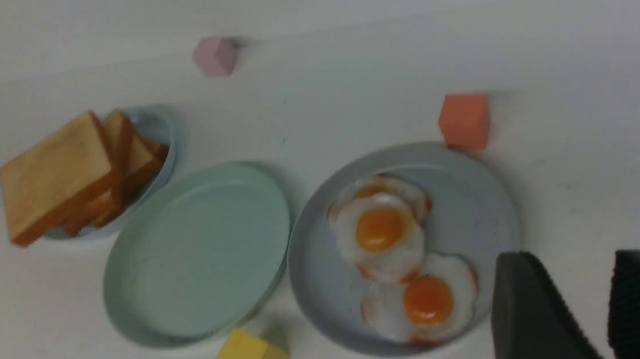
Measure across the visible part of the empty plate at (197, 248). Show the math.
Physical span ≈ 18.3 cm
Edges: (104, 303), (291, 212)
Span in pixels = sqrt((291 - 104)^2 + (303 - 212)^2) = 208 px
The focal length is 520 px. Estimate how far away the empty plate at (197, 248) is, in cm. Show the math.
Distance from the camera = focal length * physical span / span in pixels = 520 * 18.3 / 208 = 45.8 cm
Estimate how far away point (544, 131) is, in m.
0.44
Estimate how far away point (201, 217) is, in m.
0.50
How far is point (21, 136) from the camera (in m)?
0.69
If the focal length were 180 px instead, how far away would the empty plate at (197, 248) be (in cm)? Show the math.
Distance from the camera = focal length * physical span / span in pixels = 180 * 18.3 / 208 = 15.8 cm
